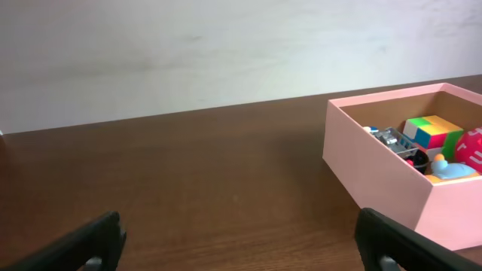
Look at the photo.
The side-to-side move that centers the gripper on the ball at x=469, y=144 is 27 centimetres right.
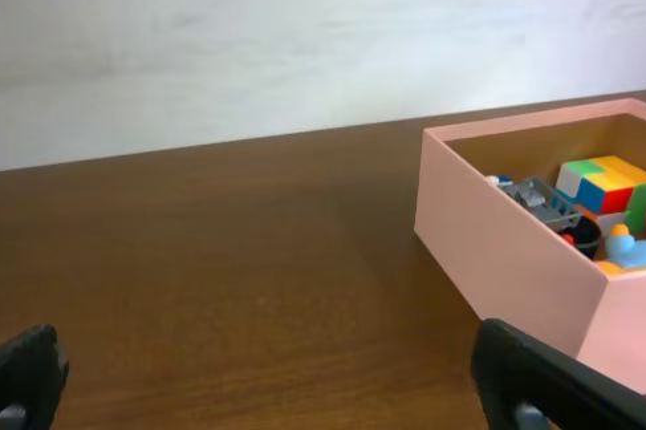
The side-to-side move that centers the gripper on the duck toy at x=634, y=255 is 24 centimetres right.
